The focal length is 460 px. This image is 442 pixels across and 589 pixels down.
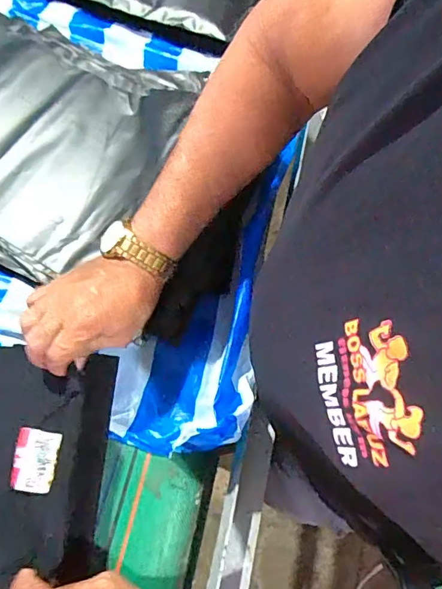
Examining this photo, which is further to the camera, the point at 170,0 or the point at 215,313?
the point at 170,0

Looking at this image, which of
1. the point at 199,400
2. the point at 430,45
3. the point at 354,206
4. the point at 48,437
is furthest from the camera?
the point at 199,400

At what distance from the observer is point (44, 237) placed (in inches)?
20.24

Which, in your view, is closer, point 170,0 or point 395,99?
point 395,99

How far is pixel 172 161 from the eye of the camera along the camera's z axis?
0.410m

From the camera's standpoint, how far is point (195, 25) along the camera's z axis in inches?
24.79

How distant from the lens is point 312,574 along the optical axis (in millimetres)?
1222

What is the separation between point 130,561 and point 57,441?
133 millimetres

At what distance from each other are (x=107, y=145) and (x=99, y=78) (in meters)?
0.108

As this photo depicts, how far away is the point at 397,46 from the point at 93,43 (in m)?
0.548

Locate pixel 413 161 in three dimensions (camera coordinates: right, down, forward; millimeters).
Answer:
(91, -64, 223)

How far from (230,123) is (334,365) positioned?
228mm

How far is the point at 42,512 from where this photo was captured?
1.373ft

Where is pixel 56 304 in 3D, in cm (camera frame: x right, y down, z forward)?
(-14.6, 0.7, 40.1)

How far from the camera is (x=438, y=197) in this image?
0.213 m

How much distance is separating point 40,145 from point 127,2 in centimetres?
26.9

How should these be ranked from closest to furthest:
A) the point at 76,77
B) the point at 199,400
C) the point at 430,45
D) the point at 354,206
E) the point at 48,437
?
the point at 430,45 → the point at 354,206 → the point at 48,437 → the point at 199,400 → the point at 76,77

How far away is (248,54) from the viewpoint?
382 millimetres

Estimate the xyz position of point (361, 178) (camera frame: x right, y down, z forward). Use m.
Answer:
(0.075, -0.064, 0.253)

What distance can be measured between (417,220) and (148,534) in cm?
38.1

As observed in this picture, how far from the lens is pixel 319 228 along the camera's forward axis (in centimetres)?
29.9

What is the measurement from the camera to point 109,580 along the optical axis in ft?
1.178

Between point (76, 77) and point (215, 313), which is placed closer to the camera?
point (215, 313)
